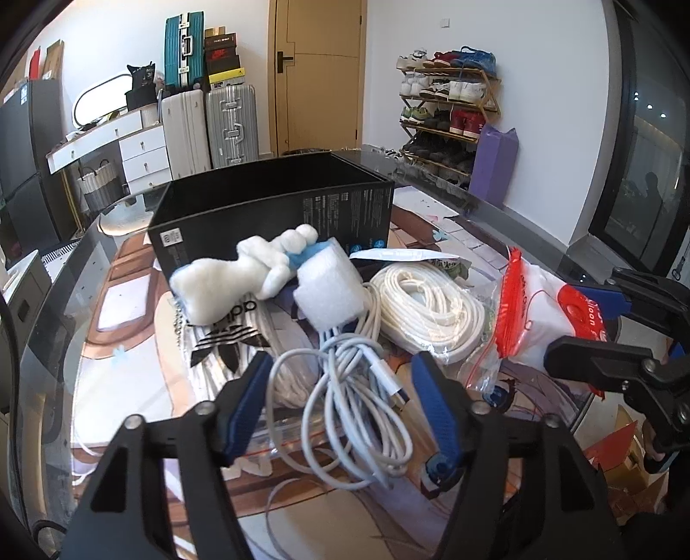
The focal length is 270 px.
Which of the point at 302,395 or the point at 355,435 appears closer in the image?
the point at 355,435

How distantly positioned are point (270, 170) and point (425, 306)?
0.20 metres

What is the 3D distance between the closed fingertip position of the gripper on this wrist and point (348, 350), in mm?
14

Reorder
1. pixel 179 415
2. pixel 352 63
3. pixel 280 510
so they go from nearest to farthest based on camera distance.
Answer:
1. pixel 280 510
2. pixel 179 415
3. pixel 352 63

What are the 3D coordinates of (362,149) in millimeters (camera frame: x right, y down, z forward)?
(187, -1284, 2251)

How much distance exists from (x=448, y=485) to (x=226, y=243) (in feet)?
0.59

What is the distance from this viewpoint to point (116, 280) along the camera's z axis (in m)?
0.20

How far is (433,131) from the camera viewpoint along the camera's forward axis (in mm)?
1351

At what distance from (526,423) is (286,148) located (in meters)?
2.52

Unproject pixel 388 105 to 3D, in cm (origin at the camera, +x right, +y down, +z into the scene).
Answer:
(40.0, -157.9, 190.0)

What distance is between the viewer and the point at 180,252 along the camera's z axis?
0.14 m

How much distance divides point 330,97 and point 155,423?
261.7 centimetres

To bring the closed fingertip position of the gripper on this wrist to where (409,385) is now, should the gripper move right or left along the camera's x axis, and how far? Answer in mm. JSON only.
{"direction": "right", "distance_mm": 38}

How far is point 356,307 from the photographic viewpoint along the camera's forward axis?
0.422ft

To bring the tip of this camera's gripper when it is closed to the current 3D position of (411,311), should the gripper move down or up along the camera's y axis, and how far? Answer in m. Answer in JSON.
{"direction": "up", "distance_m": 0.020}

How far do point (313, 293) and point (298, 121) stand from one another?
95.91 inches

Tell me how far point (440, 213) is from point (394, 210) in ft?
0.21

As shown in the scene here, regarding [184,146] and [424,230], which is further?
[184,146]

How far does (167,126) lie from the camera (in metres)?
1.19

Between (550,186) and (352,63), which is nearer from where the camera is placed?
(550,186)

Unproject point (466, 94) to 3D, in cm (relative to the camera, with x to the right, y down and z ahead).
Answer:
(65.4, -101.4, 101.5)

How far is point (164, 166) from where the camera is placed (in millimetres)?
1362

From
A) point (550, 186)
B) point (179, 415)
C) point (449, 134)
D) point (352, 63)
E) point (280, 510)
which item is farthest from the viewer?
point (352, 63)

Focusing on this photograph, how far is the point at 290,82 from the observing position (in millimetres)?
1740

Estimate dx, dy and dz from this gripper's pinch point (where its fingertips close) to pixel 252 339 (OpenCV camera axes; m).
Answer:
(-0.048, -0.007, 0.002)

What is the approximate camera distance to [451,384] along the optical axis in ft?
0.28

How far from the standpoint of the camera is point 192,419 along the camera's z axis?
62mm
